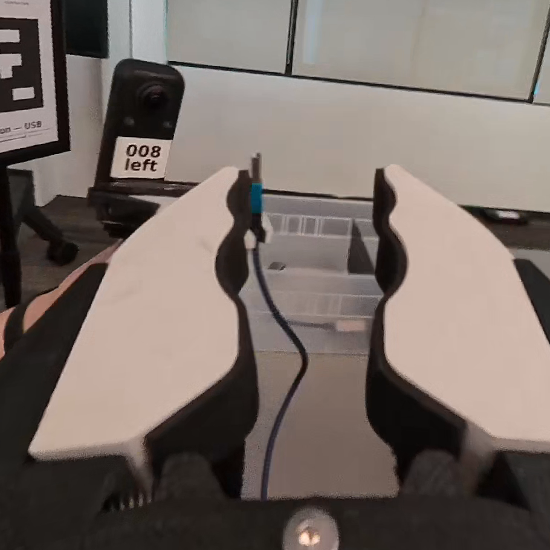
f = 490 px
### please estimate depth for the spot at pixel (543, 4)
100.9 in

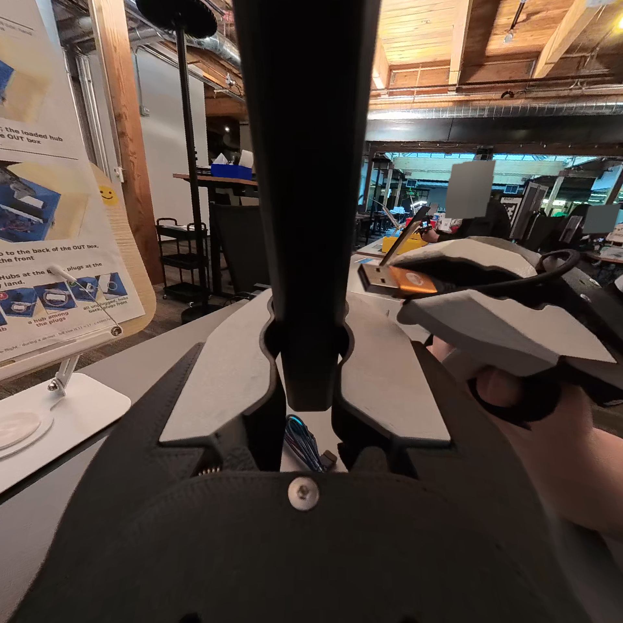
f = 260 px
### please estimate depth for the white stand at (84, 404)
15.2 in

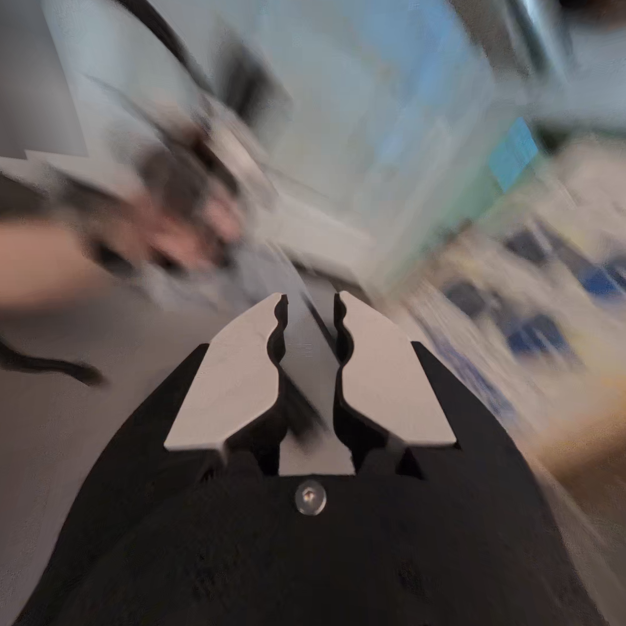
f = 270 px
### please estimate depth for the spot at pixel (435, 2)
94.5 in

